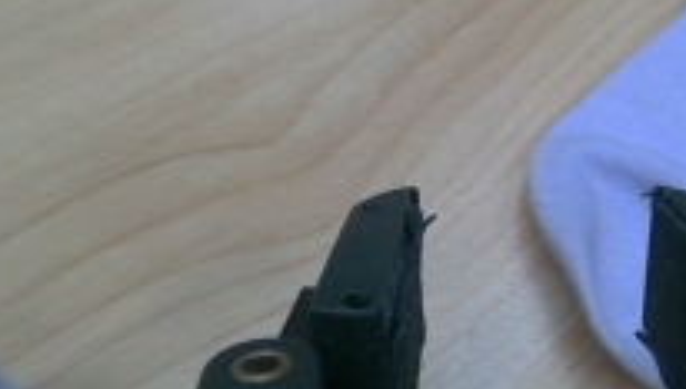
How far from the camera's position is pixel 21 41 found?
17.9 centimetres

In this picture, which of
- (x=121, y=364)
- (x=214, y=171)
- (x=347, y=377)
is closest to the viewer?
(x=347, y=377)

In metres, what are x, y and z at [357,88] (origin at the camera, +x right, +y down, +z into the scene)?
(0.004, -0.024, 0.166)

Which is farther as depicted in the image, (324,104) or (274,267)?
(324,104)

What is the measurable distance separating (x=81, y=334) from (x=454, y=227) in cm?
7.3

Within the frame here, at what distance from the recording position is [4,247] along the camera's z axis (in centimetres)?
15.1

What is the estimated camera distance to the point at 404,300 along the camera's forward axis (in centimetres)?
8.6

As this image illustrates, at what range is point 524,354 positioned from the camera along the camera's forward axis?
13.1 centimetres

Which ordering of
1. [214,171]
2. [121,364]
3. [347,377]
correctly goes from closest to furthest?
[347,377] → [121,364] → [214,171]

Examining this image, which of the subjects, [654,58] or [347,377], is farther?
[654,58]

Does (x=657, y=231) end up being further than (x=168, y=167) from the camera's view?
No

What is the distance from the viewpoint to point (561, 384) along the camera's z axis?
0.420 ft

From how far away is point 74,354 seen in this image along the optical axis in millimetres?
139

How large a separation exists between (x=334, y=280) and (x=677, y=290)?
0.043m

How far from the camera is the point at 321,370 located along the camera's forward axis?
0.248ft

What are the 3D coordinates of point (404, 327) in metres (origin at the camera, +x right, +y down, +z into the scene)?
(0.007, 0.016, 0.085)

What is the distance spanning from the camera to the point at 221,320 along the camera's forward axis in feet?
0.459

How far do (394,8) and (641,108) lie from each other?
0.211 feet

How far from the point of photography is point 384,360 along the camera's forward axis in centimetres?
7.5

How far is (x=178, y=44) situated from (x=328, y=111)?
0.040 meters

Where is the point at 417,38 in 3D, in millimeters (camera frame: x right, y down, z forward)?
(18, -37, 173)

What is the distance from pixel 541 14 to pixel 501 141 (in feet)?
0.133
